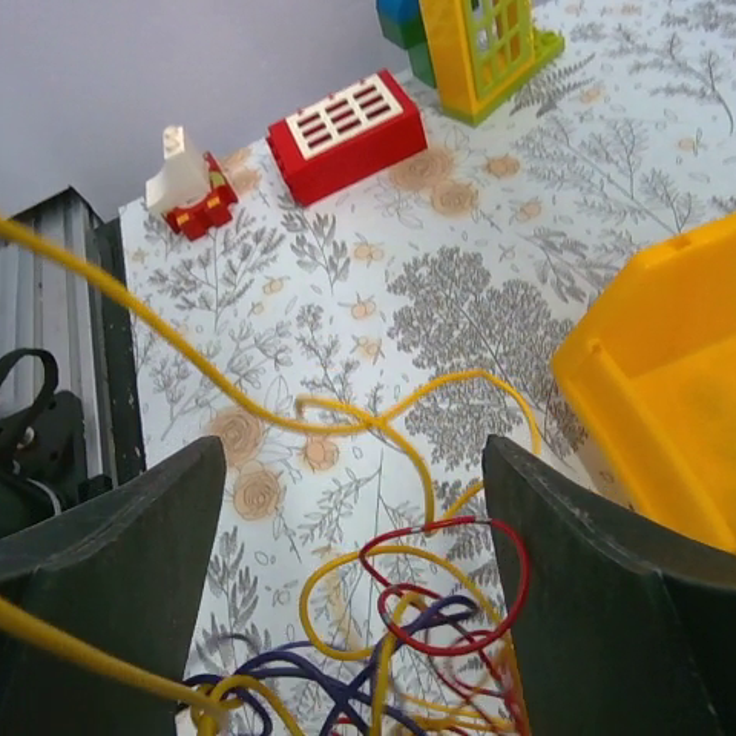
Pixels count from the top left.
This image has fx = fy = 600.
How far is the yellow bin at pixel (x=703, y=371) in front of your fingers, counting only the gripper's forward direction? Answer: 99 mm
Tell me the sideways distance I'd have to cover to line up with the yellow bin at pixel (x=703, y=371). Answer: 161 mm to the right
